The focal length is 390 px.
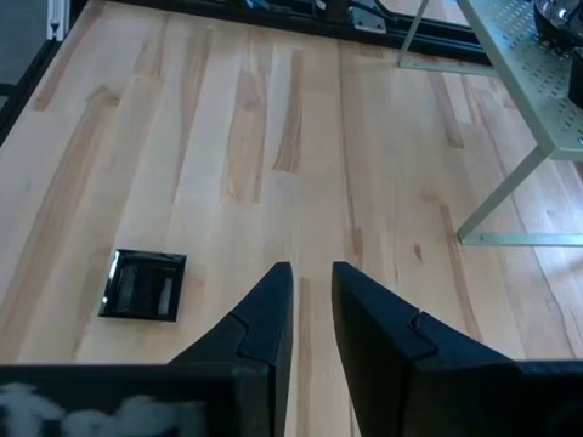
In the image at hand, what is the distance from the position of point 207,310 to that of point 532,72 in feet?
1.214

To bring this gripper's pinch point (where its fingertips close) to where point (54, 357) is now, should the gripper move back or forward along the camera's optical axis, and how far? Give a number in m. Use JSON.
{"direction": "forward", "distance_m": 0.195}

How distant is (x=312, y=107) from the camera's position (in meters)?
0.517

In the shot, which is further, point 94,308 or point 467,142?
point 467,142

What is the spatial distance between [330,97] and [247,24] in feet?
0.616

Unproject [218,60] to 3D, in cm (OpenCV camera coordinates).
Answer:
(-10.1, -21.8, 53.7)

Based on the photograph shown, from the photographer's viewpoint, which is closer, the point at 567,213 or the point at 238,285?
the point at 238,285

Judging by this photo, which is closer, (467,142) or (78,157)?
(78,157)

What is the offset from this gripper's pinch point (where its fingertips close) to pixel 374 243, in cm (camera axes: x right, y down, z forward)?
(7.9, 0.8, 30.7)

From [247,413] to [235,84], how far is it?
0.520 meters

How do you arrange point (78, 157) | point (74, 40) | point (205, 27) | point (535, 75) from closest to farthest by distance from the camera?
point (535, 75) < point (78, 157) < point (74, 40) < point (205, 27)

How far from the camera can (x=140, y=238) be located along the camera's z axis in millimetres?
372

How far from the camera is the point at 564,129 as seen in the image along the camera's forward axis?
1.072ft

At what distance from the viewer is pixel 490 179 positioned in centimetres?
50.0

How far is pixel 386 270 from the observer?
402 millimetres

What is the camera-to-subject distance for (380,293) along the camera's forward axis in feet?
0.279

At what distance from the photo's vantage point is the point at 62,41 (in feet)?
1.653

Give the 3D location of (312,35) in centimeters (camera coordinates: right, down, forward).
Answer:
(3.3, -28.2, 60.6)

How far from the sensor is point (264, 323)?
0.229ft

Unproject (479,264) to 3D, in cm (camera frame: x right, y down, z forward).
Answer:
(20.1, 4.9, 42.6)

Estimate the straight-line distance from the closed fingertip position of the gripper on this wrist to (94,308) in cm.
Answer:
28.8

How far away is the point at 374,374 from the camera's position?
0.240 ft

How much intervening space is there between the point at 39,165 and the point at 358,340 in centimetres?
42.4

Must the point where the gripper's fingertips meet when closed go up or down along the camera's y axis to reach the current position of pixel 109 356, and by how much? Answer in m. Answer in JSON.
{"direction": "down", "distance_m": 0.093}

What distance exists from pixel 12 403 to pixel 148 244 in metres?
0.354

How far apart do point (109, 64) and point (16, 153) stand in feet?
0.556

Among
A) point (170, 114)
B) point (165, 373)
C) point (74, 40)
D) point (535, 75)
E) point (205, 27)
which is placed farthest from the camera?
point (205, 27)
